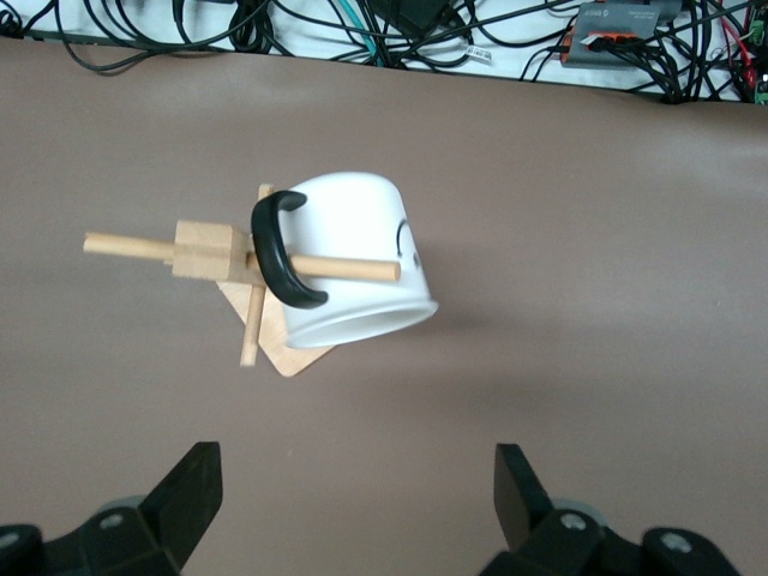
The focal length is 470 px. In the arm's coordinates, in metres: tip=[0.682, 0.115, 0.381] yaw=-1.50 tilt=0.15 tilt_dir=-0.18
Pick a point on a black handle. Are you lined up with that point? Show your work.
Black handle: at (279, 273)
Going straight down, the gripper lands at: (368, 364)
Offset right in the picture ≈ -0.040 m
Offset up in the picture ≈ 0.076 m
Picture right, in the arm's axes = (cos(yaw), sin(yaw)) = (cos(-1.50), sin(-1.50)) = (0.071, -0.997)
Picture up, in the arm's axes = (-sin(yaw), cos(yaw)) = (0.997, 0.071)
Move = offset right * picture right + offset up * picture up = -0.040 * (0.071, -0.997) + 0.076 * (0.997, 0.071) = (0.073, 0.045) m
Goal = tip + move = (0.682, 0.115) + (0.073, 0.045) = (0.755, 0.160) m
Length of the move = sqrt(0.073^2 + 0.045^2) = 0.086 m
Lined up (within 0.02 m)? 0.086 >= 0.02, so no
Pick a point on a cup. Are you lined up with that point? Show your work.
Cup: at (351, 216)
Going straight down, the gripper lands at: (368, 364)
Offset right in the picture ≈ -0.005 m
Offset up in the picture ≈ 0.108 m
Picture right, in the arm's axes = (cos(yaw), sin(yaw)) = (cos(-1.50), sin(-1.50)) = (0.071, -0.997)
Picture up, in the arm's axes = (-sin(yaw), cos(yaw)) = (0.997, 0.071)
Move = offset right * picture right + offset up * picture up = -0.005 * (0.071, -0.997) + 0.108 * (0.997, 0.071) = (0.107, 0.013) m
Goal = tip + move = (0.682, 0.115) + (0.107, 0.013) = (0.789, 0.128) m
Length of the move = sqrt(0.107^2 + 0.013^2) = 0.108 m
Lined up (within 0.02 m)? 0.108 >= 0.02, so no
